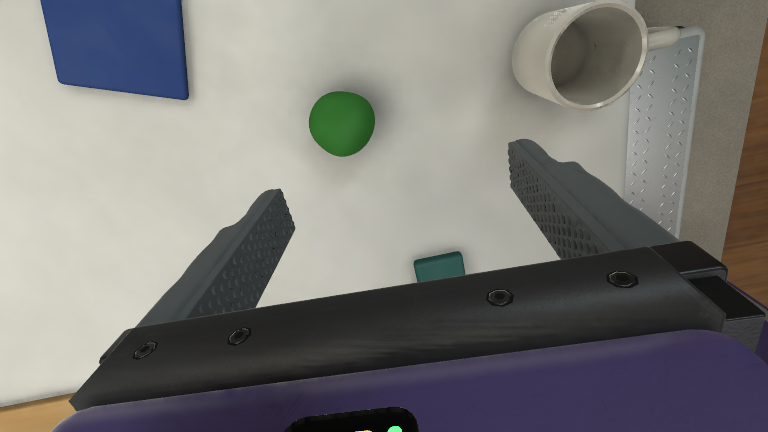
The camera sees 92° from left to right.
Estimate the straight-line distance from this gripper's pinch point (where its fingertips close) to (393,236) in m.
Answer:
0.19

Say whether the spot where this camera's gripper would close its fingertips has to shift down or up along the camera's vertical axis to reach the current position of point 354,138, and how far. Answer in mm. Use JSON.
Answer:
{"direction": "up", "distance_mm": 45}

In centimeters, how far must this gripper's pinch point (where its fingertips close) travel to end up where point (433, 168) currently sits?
16.7

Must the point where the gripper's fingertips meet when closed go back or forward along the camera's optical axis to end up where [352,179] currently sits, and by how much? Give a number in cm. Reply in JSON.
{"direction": "forward", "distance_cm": 16.1}

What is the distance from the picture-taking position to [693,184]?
118.8cm

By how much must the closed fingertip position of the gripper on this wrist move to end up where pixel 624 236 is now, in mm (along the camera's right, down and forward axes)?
(53, 19, -94)

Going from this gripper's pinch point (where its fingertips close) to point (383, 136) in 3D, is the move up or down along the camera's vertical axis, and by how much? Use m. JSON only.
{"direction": "up", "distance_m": 0.056}

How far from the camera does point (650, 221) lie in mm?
95

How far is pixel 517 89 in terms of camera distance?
0.32m

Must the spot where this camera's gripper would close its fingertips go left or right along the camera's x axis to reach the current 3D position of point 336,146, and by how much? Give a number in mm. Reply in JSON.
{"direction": "left", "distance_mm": 41}

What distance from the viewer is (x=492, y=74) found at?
0.31 m

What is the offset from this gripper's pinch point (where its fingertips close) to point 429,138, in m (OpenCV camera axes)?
(0.035, -0.055, 0.147)

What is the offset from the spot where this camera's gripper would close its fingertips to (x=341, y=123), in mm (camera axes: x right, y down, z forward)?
(-37, -54, 91)

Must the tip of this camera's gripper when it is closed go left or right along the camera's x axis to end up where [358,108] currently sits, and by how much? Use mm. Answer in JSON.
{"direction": "left", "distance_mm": 24}

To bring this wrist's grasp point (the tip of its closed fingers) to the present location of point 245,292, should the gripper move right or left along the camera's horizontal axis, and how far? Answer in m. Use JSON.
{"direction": "left", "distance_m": 0.055}

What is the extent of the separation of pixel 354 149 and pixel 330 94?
0.149 ft

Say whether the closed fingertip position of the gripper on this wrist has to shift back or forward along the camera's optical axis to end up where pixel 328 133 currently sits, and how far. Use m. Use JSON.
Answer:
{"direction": "forward", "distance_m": 0.096}

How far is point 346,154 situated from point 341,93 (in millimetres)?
46

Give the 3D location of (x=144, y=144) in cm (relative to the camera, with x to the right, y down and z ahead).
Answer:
(-20.9, -6.2, 32.7)

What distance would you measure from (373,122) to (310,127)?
1.95 inches
